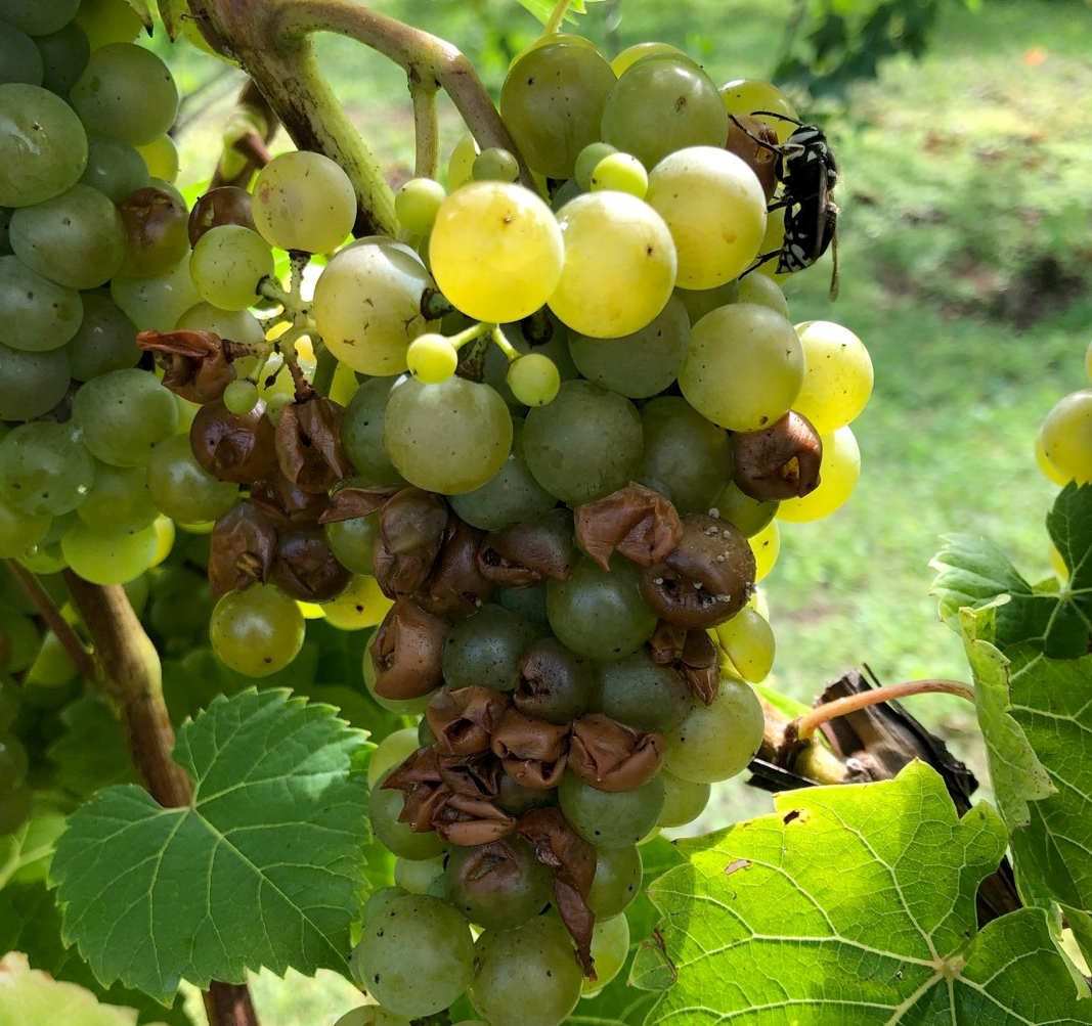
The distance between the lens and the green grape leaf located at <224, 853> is 0.25m.
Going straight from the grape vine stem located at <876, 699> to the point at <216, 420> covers 0.11m.
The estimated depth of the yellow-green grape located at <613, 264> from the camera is 0.19m.
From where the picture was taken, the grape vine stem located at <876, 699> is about 0.26m away.
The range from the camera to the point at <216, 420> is 0.22m.
